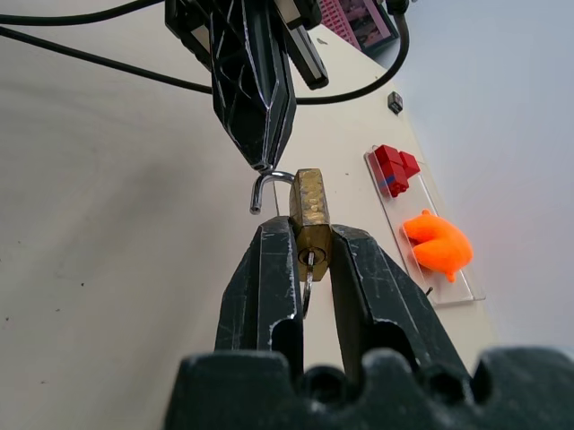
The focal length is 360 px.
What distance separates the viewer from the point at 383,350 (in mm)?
62

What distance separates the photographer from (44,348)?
18.9 cm

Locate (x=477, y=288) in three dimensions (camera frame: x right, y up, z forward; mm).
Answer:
(289, -111, 522)

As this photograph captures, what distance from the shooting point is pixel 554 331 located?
451mm

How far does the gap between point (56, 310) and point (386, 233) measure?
37.3cm

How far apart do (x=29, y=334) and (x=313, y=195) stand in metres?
0.181

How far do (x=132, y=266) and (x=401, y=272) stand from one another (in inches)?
8.31

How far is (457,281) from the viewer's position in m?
0.505

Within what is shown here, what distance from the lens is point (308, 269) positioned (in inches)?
3.85

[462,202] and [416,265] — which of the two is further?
[462,202]

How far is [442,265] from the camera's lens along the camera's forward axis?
0.445m

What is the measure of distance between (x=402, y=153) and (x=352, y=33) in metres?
0.418

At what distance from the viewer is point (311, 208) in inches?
3.91

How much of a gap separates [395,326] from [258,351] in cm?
2.5

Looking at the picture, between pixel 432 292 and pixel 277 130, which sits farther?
pixel 432 292

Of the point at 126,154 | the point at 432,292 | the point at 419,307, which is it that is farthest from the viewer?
the point at 432,292

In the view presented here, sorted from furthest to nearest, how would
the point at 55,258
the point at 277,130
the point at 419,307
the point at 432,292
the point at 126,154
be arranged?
the point at 432,292, the point at 126,154, the point at 55,258, the point at 277,130, the point at 419,307

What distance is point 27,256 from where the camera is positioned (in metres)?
0.203

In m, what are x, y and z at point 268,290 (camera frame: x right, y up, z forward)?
(-0.003, -0.014, 0.065)

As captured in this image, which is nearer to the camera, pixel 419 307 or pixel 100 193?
pixel 419 307

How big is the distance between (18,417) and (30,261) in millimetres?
81

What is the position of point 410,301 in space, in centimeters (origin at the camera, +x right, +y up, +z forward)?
(2.4, -1.6, 6.6)

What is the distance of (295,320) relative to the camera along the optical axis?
0.062 metres
